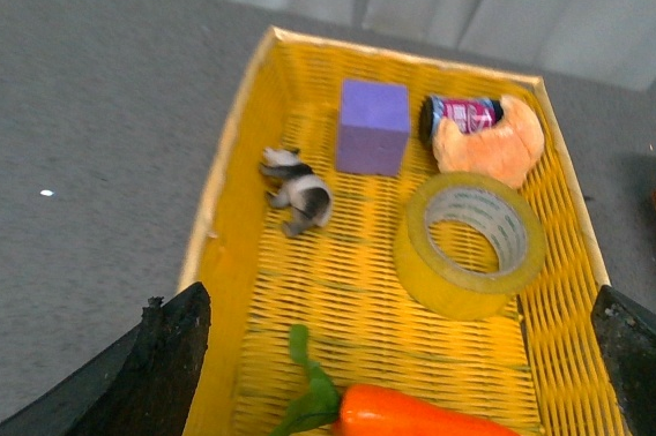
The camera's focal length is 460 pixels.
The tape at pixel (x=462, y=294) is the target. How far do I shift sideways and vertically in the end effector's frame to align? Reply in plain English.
Shift 6.6 centimetres right and 14.2 centimetres down.
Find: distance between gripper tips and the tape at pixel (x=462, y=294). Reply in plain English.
Approximately 23.5 centimetres.
